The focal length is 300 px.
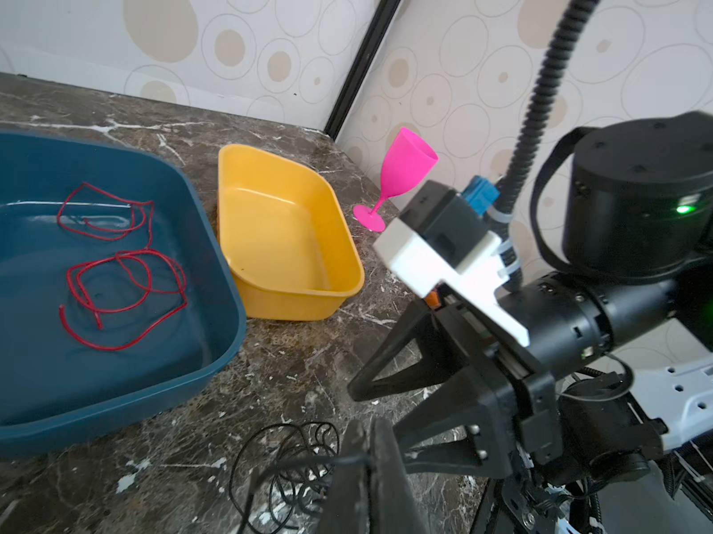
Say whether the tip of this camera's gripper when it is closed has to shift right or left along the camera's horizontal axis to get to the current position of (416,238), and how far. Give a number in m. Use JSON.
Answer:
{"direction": "right", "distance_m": 0.024}

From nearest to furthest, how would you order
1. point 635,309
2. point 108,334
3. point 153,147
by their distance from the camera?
point 635,309 < point 108,334 < point 153,147

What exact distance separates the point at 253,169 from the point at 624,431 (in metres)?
0.524

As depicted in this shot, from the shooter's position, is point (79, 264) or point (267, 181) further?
point (267, 181)

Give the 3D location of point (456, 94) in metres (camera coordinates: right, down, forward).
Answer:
(0.221, -0.353, 0.647)

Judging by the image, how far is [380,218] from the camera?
61.9 centimetres

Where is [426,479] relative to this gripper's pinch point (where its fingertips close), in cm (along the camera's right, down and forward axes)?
(6.9, 15.1, 20.7)

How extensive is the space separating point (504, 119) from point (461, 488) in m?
0.608

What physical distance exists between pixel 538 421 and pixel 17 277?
0.374 metres

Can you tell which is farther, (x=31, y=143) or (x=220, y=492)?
(x=31, y=143)

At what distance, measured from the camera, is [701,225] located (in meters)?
0.127

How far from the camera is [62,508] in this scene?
0.181 m

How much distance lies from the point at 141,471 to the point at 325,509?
21.5cm

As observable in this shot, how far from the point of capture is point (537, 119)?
112 mm

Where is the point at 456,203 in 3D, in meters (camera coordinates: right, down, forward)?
(0.042, -0.025, 0.126)

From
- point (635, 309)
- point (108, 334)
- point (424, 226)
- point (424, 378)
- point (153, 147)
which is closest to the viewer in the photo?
point (424, 226)

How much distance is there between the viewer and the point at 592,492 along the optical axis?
0.376 metres

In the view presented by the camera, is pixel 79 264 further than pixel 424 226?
Yes

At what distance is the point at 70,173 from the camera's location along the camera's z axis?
287mm

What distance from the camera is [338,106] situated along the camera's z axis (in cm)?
80.5

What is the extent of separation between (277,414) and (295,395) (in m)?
0.024

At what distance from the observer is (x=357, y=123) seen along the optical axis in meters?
0.818

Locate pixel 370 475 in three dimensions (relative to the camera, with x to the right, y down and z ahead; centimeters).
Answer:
(0.3, 4.8, 7.3)

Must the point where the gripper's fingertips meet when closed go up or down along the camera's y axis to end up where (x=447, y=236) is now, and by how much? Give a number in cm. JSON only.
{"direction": "up", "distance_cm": 6.3}

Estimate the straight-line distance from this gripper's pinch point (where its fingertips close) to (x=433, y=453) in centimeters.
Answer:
9.9

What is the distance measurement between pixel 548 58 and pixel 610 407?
1.138 feet

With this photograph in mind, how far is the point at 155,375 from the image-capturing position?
245 mm
